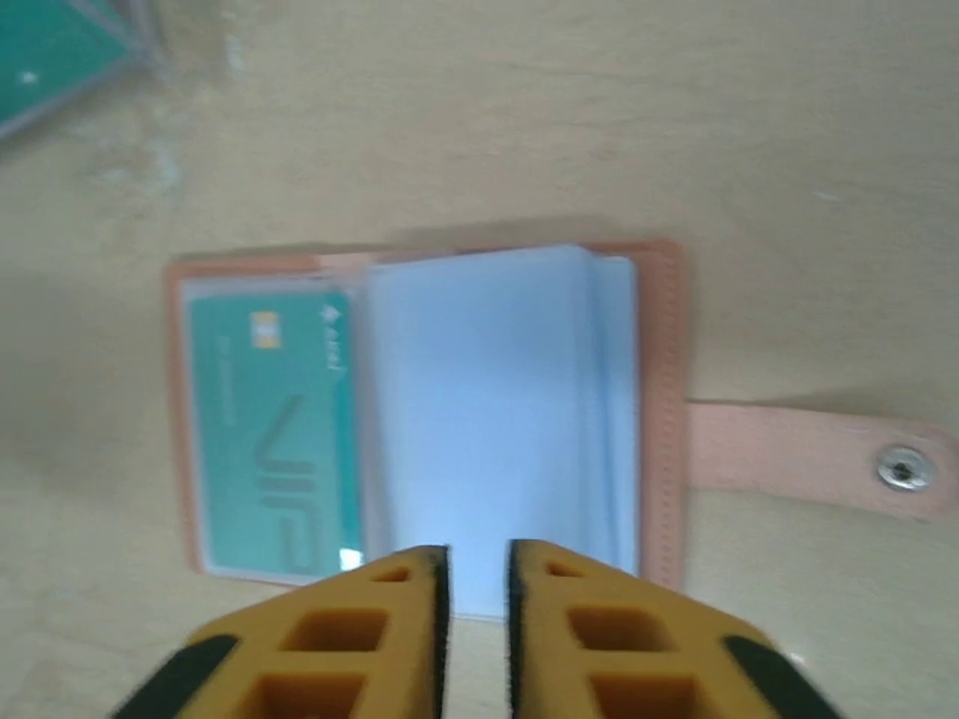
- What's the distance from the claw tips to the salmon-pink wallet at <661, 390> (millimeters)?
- 79 millimeters
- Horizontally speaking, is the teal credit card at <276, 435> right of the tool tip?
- no
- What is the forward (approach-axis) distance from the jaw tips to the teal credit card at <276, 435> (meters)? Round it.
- 0.08 meters
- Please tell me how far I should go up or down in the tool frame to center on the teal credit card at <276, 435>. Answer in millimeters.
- down by 28 millimeters
